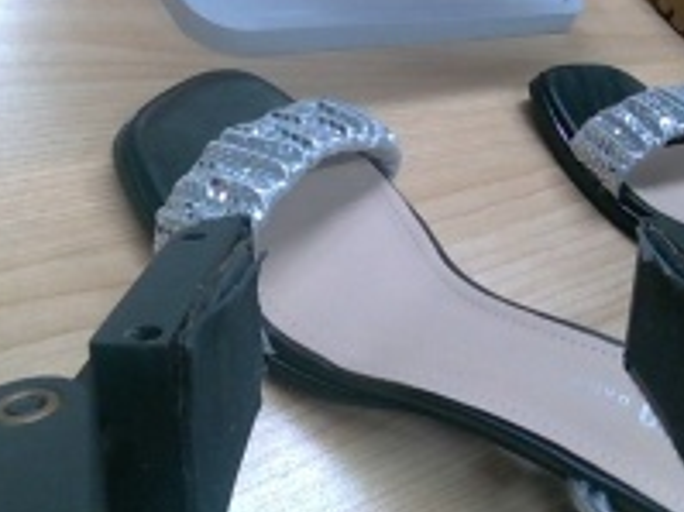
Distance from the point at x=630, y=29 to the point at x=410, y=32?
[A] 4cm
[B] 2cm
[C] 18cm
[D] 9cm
C

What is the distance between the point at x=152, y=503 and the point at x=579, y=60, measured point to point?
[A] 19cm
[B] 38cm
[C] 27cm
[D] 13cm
B

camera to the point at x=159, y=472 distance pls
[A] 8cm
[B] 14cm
A

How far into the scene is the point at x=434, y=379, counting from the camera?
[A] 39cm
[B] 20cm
B

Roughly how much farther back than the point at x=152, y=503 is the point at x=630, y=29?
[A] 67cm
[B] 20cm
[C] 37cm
C

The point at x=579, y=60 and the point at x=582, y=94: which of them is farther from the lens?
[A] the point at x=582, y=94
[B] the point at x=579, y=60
B

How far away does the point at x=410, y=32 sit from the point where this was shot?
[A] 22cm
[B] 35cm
B

